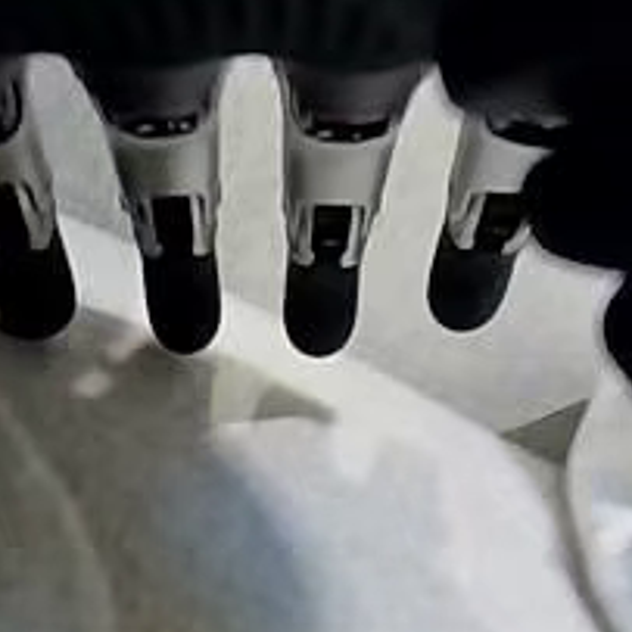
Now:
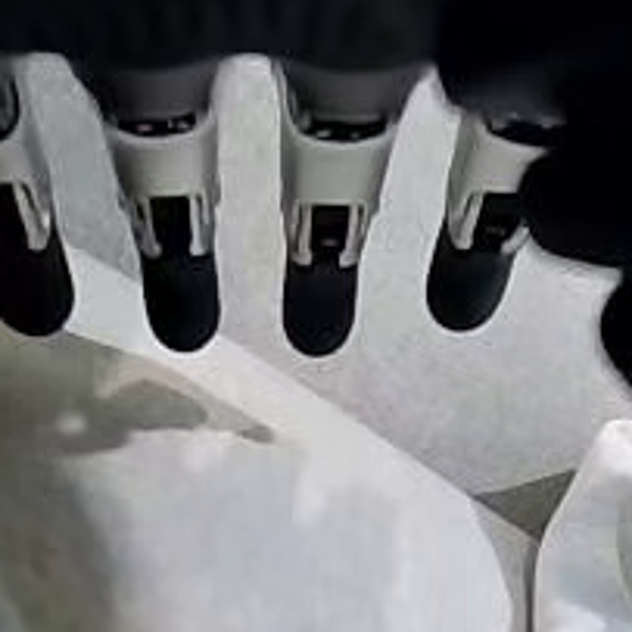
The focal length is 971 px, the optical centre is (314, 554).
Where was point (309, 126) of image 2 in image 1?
on the gripper
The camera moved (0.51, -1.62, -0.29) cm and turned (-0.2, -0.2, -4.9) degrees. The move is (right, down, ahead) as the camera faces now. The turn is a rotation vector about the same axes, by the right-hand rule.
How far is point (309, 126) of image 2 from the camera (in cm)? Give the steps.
Match in image 1: it moves with the camera, so can't triangulate
Depth ≈ 11.2 cm
